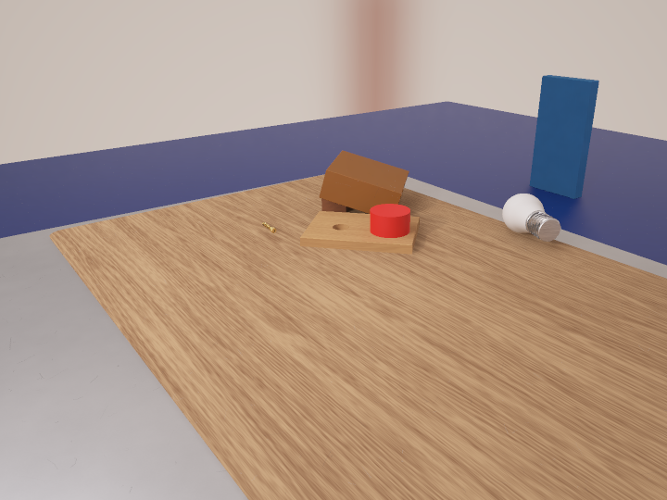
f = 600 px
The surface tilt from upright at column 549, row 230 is 0 deg.
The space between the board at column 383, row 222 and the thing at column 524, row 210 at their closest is 9.1 cm.
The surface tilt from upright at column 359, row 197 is 0 deg.
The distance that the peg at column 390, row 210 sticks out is 2.3 cm.
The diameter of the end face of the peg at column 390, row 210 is 4.3 cm.
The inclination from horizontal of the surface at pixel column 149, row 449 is 0 deg.
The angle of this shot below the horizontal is 23 deg.
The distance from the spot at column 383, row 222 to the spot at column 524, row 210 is 15.0 cm.
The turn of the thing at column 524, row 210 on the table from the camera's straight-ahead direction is 12 deg.
